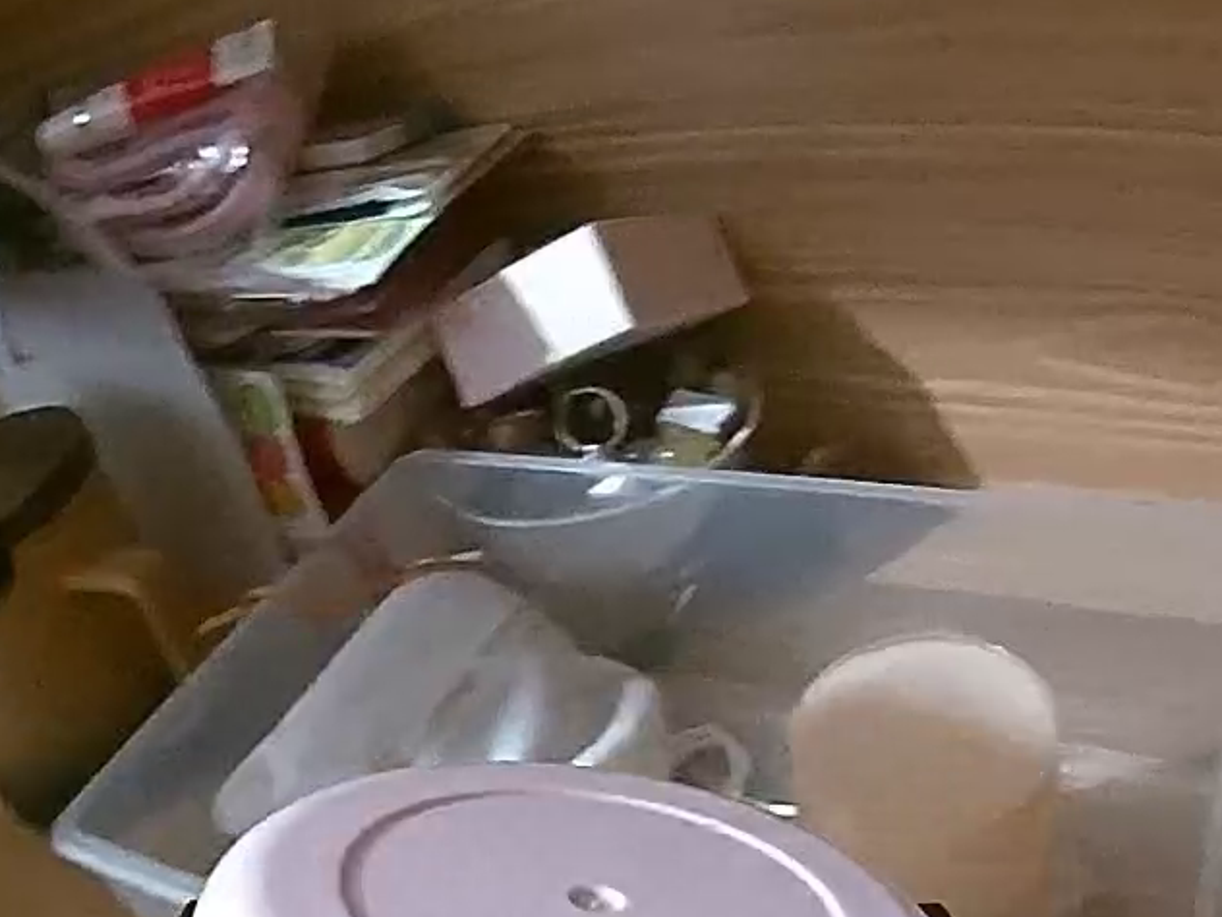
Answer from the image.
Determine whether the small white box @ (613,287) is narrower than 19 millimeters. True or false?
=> False.
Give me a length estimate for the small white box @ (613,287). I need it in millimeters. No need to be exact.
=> 96 millimeters.
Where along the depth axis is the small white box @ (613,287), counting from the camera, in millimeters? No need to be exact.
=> 325 millimeters.
